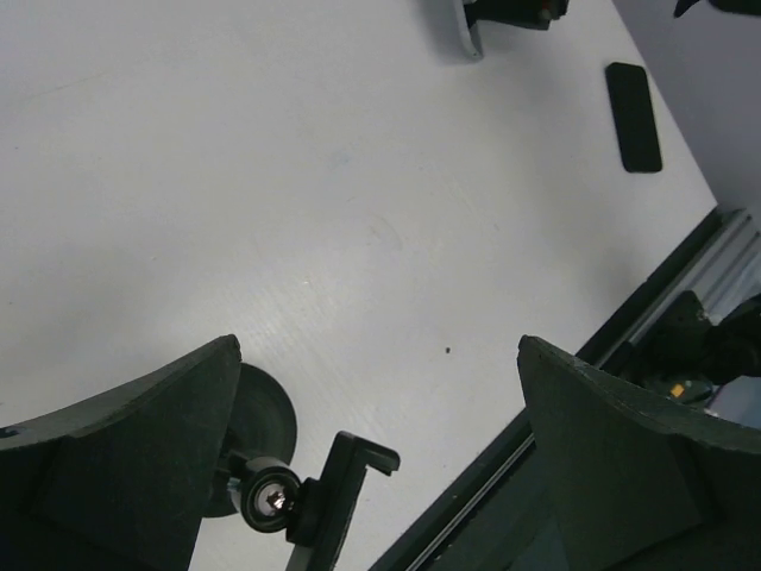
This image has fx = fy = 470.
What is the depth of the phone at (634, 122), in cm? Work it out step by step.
Actual size ~ 14.5 cm
Opposite edges: (624, 64), (643, 171)
Size in pixels = sqrt((643 - 624)**2 + (171 - 64)**2) = 109 px
Distance = focal length * actual size / size in pixels = 470 * 14.5 / 109 = 62.5 cm
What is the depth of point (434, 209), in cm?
45.9
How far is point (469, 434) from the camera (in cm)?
44.2
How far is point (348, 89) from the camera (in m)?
0.44
